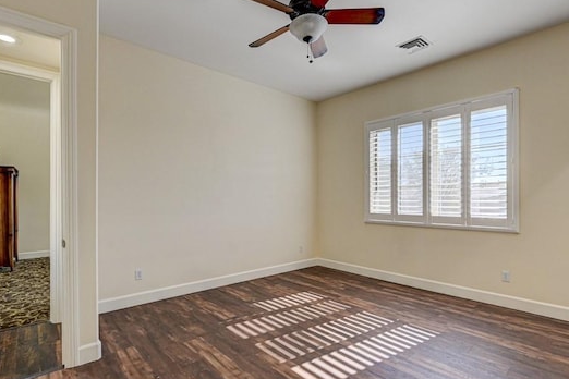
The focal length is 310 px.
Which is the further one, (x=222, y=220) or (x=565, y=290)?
(x=222, y=220)

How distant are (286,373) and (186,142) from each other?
299cm

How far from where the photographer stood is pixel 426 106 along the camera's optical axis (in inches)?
173

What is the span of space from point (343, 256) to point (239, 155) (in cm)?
249

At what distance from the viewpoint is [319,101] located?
5.87 m

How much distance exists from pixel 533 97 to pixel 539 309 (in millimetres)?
2301

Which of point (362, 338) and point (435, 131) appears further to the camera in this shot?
point (435, 131)

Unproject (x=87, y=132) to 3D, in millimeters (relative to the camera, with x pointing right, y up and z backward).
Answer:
(-1486, 429, -2315)

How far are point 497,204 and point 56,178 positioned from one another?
477 cm

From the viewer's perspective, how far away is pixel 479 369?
2.32 metres

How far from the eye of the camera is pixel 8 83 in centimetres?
475

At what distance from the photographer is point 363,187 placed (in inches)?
202

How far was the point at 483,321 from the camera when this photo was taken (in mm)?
3222

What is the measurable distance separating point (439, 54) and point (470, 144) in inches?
45.9

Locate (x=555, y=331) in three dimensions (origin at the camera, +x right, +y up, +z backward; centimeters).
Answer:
(256, -135, -300)

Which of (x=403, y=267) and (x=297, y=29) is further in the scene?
(x=403, y=267)

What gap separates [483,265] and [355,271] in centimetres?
186

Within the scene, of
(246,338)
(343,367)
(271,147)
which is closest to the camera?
(343,367)

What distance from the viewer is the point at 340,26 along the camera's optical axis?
3.31m

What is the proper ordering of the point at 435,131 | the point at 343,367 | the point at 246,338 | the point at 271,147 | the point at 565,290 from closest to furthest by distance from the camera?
the point at 343,367 < the point at 246,338 < the point at 565,290 < the point at 435,131 < the point at 271,147

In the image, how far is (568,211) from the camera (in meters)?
3.31

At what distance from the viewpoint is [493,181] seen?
12.4 ft

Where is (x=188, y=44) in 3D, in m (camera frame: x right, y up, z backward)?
(-1.12, 1.68, -3.64)
